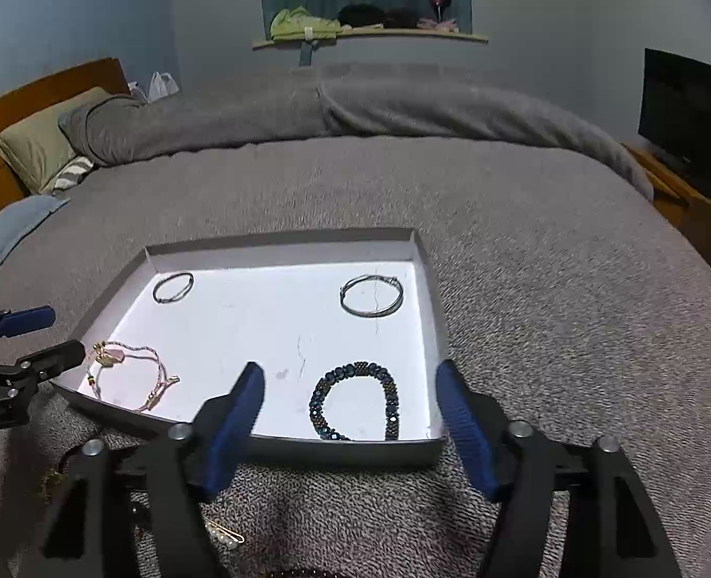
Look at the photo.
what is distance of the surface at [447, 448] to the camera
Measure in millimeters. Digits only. 157
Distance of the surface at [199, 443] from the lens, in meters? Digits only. 0.068
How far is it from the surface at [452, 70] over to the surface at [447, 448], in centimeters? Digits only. 135.5
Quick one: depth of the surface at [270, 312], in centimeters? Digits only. 25.5
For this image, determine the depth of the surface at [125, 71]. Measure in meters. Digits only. 1.248
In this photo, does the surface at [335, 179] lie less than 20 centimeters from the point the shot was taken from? no
